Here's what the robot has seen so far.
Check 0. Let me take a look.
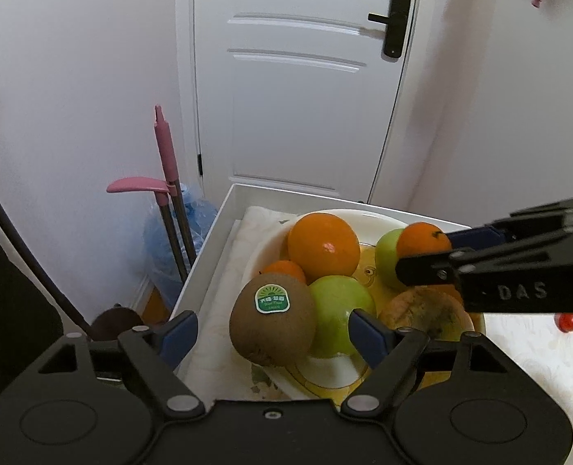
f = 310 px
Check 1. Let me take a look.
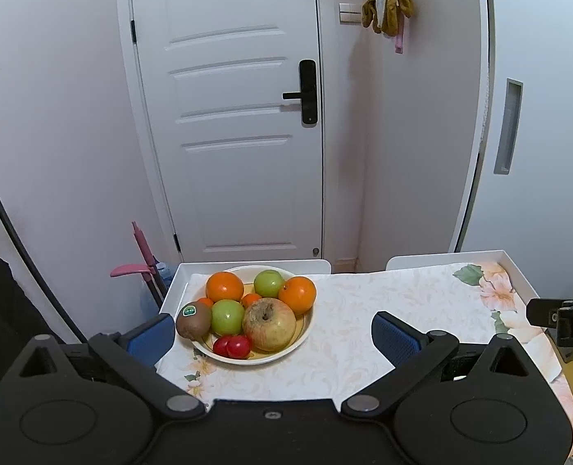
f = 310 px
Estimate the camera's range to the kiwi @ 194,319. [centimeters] 37.9 cm
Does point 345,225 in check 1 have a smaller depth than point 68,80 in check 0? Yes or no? No
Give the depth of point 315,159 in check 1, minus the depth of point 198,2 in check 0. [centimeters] 50.5 cm
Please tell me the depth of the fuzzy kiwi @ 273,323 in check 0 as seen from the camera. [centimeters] 15.4 cm
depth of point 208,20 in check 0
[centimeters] 87.9 cm
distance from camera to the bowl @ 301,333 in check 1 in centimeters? 41.6 cm
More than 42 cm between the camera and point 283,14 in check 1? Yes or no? Yes
